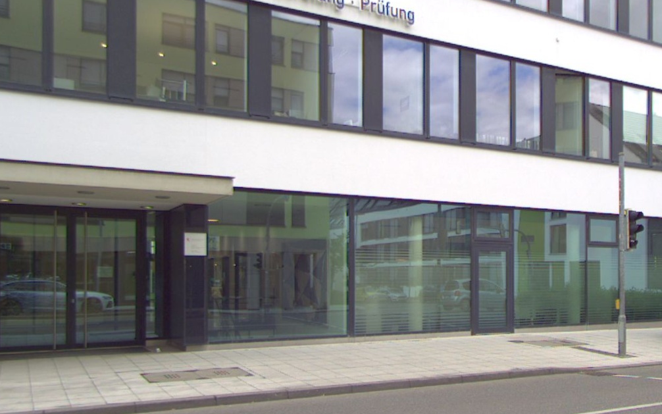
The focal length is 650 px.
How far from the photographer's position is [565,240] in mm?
53427

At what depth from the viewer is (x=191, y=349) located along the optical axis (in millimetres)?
12981

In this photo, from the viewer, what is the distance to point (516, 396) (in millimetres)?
8791

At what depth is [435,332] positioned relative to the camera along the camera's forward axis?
50.9 ft

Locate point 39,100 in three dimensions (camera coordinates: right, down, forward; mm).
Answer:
(-5089, -1767, 12229)

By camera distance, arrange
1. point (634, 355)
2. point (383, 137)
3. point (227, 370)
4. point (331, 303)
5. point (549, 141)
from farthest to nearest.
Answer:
1. point (331, 303)
2. point (549, 141)
3. point (383, 137)
4. point (634, 355)
5. point (227, 370)

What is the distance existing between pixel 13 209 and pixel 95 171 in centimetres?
222

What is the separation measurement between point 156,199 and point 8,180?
7.85ft

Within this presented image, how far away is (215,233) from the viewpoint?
36.5 m

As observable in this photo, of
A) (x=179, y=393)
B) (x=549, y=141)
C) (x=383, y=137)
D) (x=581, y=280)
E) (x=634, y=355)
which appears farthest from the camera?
(x=581, y=280)

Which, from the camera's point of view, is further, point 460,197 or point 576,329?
point 576,329

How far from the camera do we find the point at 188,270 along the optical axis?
42.6 feet

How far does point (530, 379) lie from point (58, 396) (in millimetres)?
7230

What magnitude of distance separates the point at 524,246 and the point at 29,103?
52.4 m

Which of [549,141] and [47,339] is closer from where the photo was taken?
[47,339]

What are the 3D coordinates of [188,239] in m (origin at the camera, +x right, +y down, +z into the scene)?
(-2.77, 0.64, 13.08)

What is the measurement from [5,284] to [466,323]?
10.2 meters

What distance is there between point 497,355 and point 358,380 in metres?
3.93

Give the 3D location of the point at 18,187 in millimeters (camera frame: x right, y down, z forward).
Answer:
(-4697, -248, 10432)

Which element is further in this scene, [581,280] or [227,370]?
[581,280]

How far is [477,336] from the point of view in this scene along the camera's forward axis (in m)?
15.6

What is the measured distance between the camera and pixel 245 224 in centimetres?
3723

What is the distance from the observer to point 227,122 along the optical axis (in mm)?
13618
